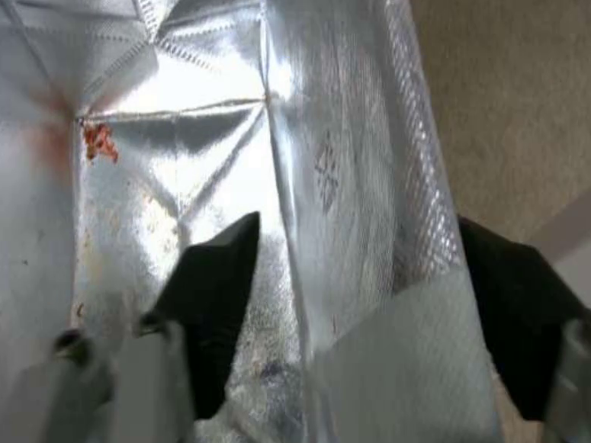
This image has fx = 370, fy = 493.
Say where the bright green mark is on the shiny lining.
The bright mark is reddish-orange, not green, and it's near a corner of the lining at the upper left.
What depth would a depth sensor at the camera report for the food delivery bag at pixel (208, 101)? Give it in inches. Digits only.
14.8
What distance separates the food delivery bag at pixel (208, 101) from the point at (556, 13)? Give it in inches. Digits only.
19.0
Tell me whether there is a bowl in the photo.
No, there's no bowl.
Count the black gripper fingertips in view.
There are two black gripper fingertips in view.
